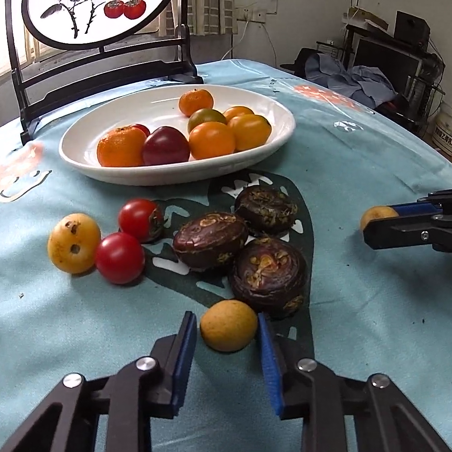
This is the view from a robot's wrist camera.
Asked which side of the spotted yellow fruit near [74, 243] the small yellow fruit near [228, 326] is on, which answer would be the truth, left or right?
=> Right.
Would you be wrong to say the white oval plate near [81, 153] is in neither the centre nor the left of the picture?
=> Yes.
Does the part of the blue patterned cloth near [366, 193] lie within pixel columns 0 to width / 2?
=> No.
